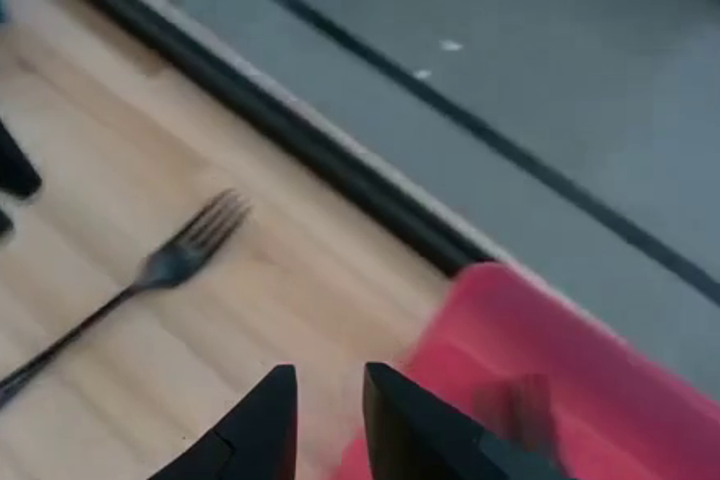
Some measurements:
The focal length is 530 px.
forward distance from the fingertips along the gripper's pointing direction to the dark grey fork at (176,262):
182mm
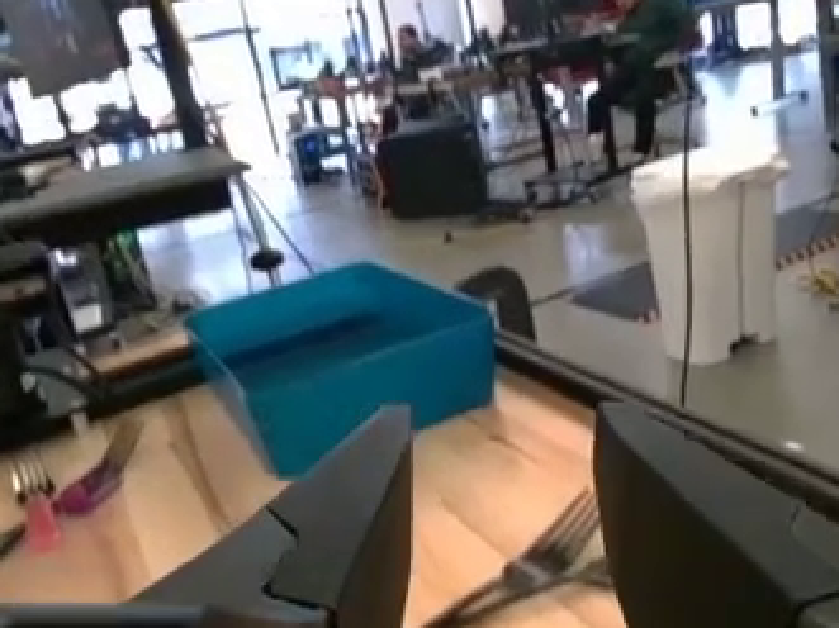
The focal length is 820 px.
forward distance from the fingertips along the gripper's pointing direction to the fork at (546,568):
235mm
